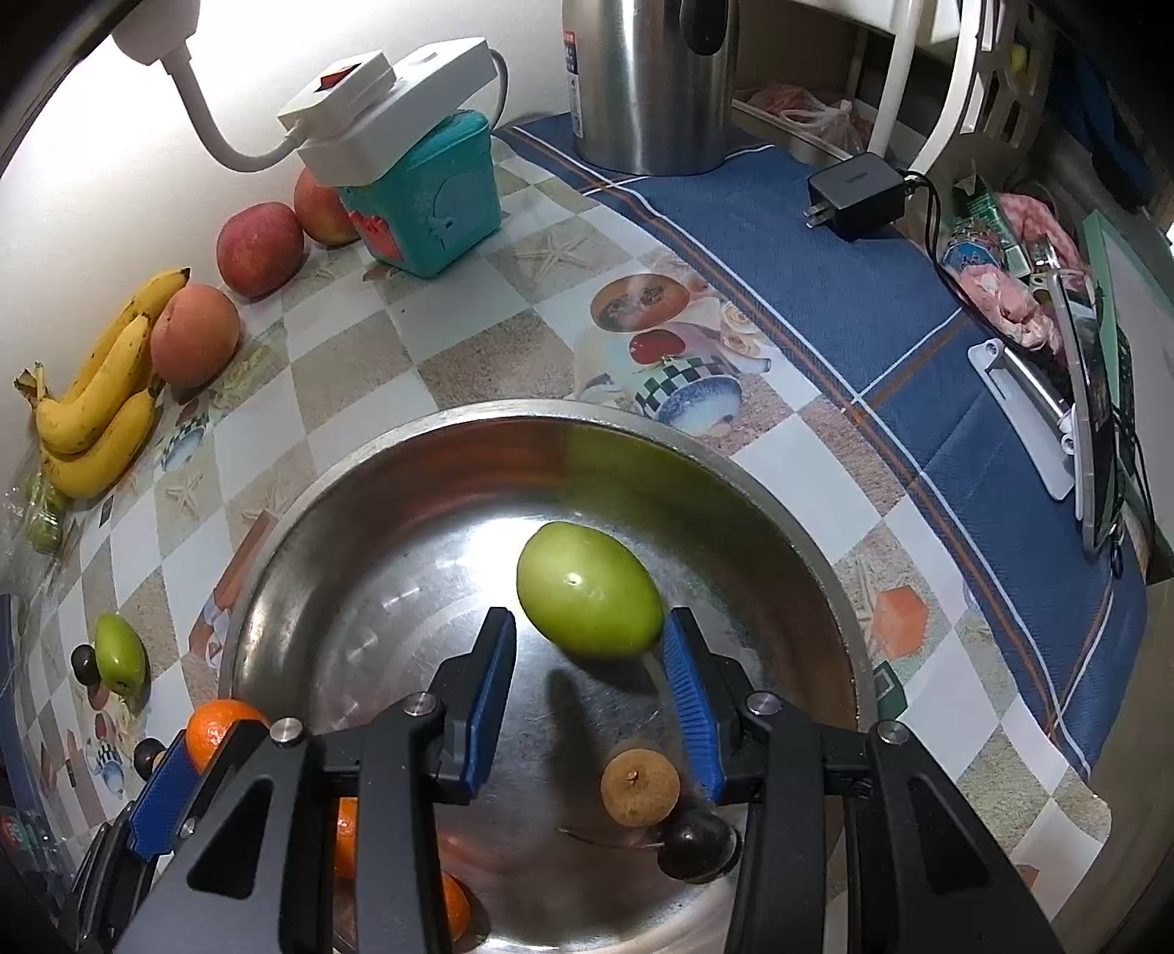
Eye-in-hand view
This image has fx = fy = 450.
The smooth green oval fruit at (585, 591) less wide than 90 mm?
Yes
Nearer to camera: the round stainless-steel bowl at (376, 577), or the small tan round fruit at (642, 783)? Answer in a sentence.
Of the two, the round stainless-steel bowl at (376, 577) and the small tan round fruit at (642, 783), the one nearest the camera is the small tan round fruit.
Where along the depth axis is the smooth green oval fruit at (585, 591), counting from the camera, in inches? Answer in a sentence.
The distance from the camera to the smooth green oval fruit at (585, 591) is 5 in.
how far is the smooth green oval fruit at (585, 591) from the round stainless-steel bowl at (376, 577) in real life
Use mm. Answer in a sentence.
As the crow flies, the round stainless-steel bowl at (376, 577) to the smooth green oval fruit at (585, 591) is 94 mm.
